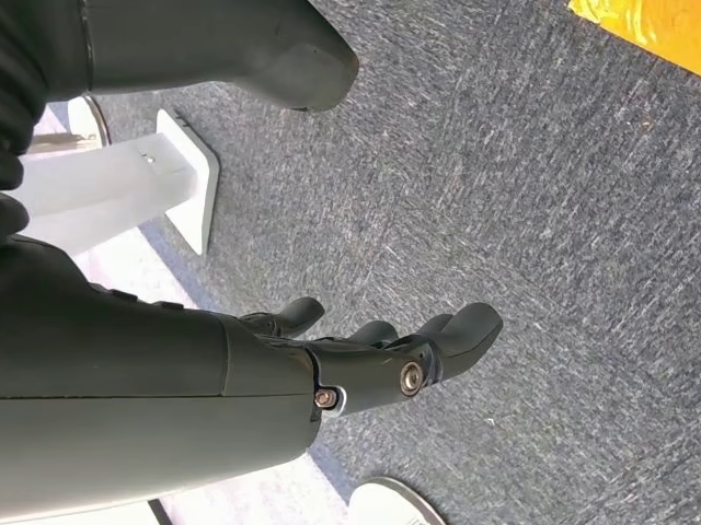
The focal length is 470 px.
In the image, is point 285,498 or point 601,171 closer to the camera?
point 601,171

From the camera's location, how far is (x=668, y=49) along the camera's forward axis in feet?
1.555

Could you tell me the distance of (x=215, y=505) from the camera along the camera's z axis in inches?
73.39

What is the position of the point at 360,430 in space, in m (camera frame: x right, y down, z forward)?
(0.025, 0.383, 1.066)

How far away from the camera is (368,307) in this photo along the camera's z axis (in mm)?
935

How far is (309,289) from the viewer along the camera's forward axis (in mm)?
1063

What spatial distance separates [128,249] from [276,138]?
112.2 cm

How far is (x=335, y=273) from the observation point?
0.979 m

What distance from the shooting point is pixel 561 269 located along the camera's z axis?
62.6cm

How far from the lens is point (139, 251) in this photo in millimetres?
1767

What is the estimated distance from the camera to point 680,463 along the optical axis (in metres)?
0.580

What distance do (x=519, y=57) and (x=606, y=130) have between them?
0.470 feet

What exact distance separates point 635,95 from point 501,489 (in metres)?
0.657

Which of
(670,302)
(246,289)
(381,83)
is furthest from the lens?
(246,289)

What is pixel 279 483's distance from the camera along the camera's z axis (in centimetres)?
140.8

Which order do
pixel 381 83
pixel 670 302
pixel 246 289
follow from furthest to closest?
pixel 246 289 > pixel 381 83 > pixel 670 302

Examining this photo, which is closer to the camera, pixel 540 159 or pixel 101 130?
pixel 540 159

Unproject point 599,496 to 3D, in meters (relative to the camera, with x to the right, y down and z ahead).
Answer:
(0.368, 0.346, 0.675)

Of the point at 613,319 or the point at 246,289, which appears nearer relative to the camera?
the point at 613,319

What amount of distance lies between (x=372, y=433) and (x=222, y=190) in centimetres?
70.1

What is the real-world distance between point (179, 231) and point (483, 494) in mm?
1125

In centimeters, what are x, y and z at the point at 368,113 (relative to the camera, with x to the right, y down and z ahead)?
(3.1, -25.1, 79.6)

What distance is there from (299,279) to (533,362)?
560mm
